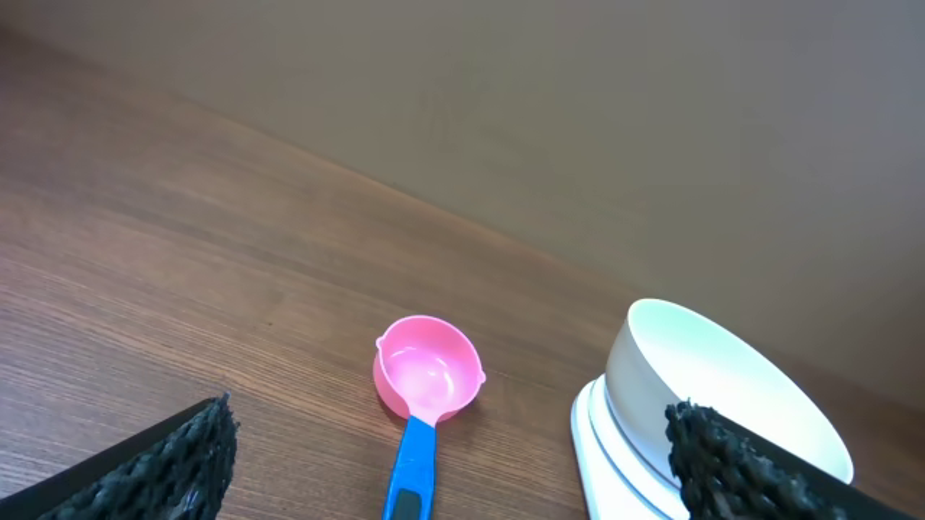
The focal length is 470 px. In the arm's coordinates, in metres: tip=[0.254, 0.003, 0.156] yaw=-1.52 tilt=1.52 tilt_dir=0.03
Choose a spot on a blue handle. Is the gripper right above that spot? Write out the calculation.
Blue handle: pixel (409, 497)
Spot straight below the gripper: below the picture
Error right in the picture ≈ 0.037 m
Error up in the picture ≈ 0.088 m
Picture right, in the arm's axes = (cos(yaw), sin(yaw)) = (cos(-1.52), sin(-1.52)) = (0.051, -0.999)
Picture up, in the arm's axes = (-sin(yaw), cos(yaw)) = (0.999, 0.051)
Move = error right * picture right + error up * picture up = 0.037 * (0.051, -0.999) + 0.088 * (0.999, 0.051) = (0.090, -0.032) m
Target = tip + move = (0.254, 0.003) + (0.090, -0.032) = (0.344, -0.029) m
Distance to move = sqrt(0.090^2 + (-0.032)^2) = 0.096 m
Lined up (within 0.02 m)? 0.096 >= 0.02, so no
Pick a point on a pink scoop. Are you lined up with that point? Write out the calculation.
Pink scoop: pixel (428, 374)
Spot straight below the gripper: below the picture
Error right in the picture ≈ 0.042 m
Error up in the picture ≈ 0.189 m
Picture right, in the arm's axes = (cos(yaw), sin(yaw)) = (cos(-1.52), sin(-1.52)) = (0.051, -0.999)
Picture up, in the arm's axes = (-sin(yaw), cos(yaw)) = (0.999, 0.051)
Move = error right * picture right + error up * picture up = 0.042 * (0.051, -0.999) + 0.189 * (0.999, 0.051) = (0.191, -0.032) m
Target = tip + move = (0.254, 0.003) + (0.191, -0.032) = (0.445, -0.029) m
Distance to move = sqrt(0.191^2 + (-0.032)^2) = 0.194 m
Lined up (within 0.02 m)? 0.194 >= 0.02, so no
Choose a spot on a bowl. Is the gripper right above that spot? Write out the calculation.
Bowl: pixel (680, 360)
Spot straight below the gripper: below the picture
Error right in the picture ≈ 0.251 m
Error up in the picture ≈ 0.245 m
Picture right, in the arm's axes = (cos(yaw), sin(yaw)) = (cos(-1.52), sin(-1.52)) = (0.051, -0.999)
Picture up, in the arm's axes = (-sin(yaw), cos(yaw)) = (0.999, 0.051)
Move = error right * picture right + error up * picture up = 0.251 * (0.051, -0.999) + 0.245 * (0.999, 0.051) = (0.258, -0.238) m
Target = tip + move = (0.254, 0.003) + (0.258, -0.238) = (0.512, -0.235) m
Distance to move = sqrt(0.258^2 + (-0.238)^2) = 0.351 m
Lined up (within 0.02 m)? 0.351 >= 0.02, so no
